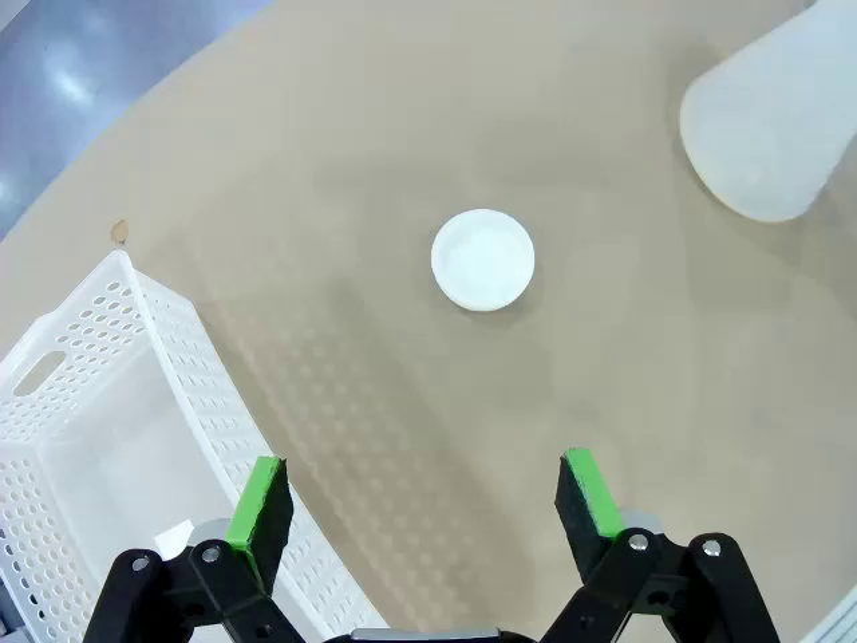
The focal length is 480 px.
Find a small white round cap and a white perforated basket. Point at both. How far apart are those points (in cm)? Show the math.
Small white round cap: pixel (482, 261), depth ≈ 24.9 cm
White perforated basket: pixel (81, 403), depth ≈ 26.7 cm
Offset in the image plane ≈ 27.6 cm
Depth offset = 26.7 − 24.9 = 1.8 cm
Distance = √(offset in the image plane² + depth offset²) = √(27.6² + 1.8²) = 27.7 cm
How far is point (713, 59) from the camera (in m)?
0.260
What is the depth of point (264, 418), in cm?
25.9
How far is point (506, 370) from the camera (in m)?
0.250
